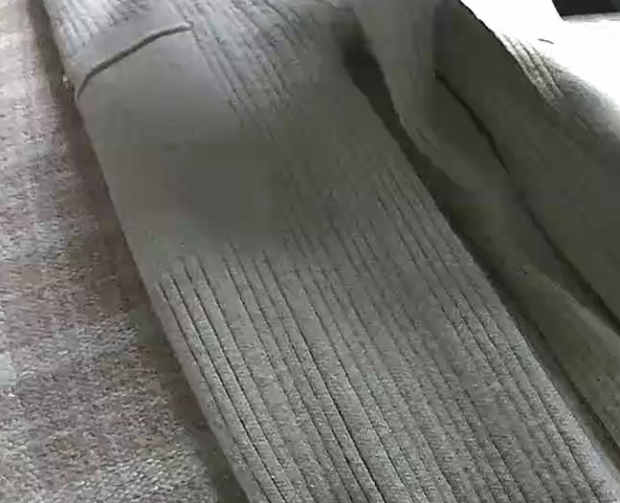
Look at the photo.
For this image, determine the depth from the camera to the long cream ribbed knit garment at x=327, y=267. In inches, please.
6.2 in
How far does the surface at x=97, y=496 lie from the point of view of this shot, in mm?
154 mm
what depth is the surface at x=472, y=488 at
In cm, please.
12.6 cm
